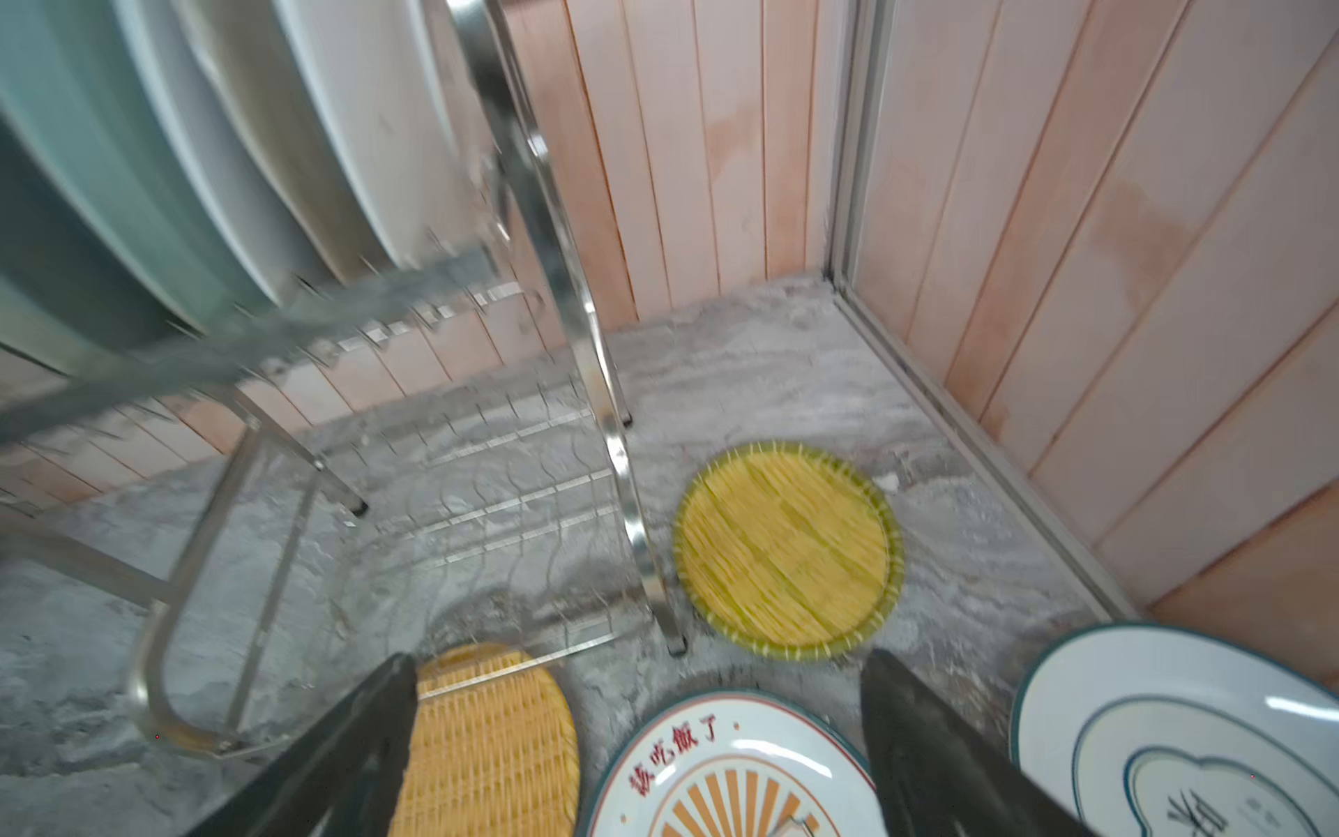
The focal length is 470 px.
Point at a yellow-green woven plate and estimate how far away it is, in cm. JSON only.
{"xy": [788, 536], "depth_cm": 39.4}
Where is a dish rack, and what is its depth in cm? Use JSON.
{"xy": [490, 501], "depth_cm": 49.4}
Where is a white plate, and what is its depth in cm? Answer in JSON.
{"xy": [1169, 734], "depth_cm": 27.3}
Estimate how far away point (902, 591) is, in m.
0.356
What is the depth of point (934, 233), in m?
0.479
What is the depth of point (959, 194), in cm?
43.5
